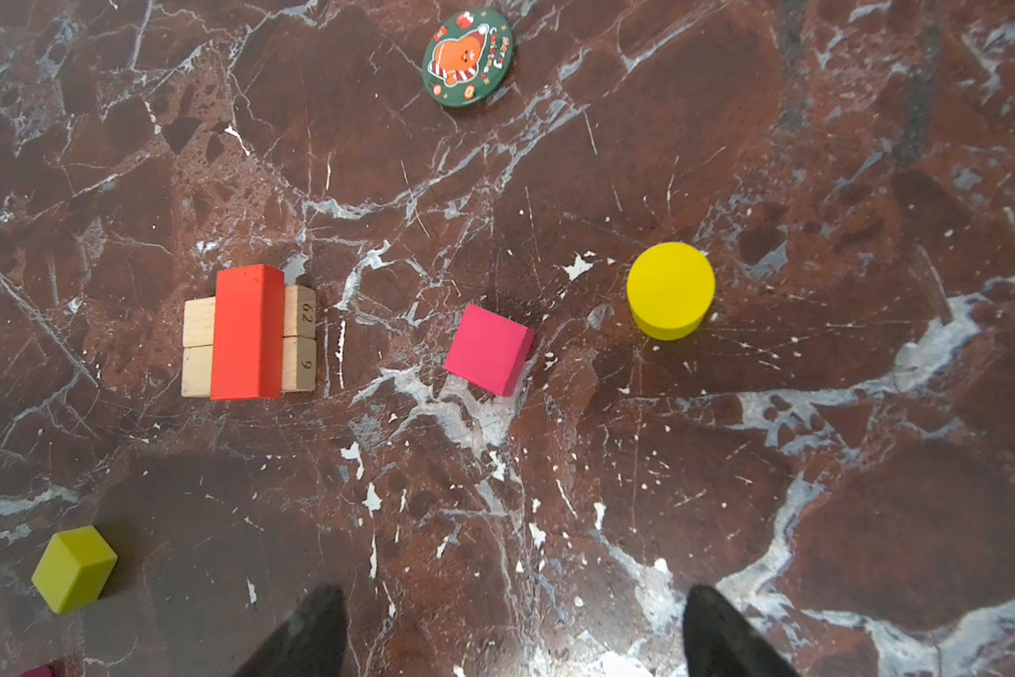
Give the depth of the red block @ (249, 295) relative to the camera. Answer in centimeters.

23 cm

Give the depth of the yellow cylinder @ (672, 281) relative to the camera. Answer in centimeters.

17 cm

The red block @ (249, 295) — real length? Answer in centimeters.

6 cm

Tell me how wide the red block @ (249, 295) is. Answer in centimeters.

3 cm

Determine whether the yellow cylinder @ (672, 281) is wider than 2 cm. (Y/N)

Y

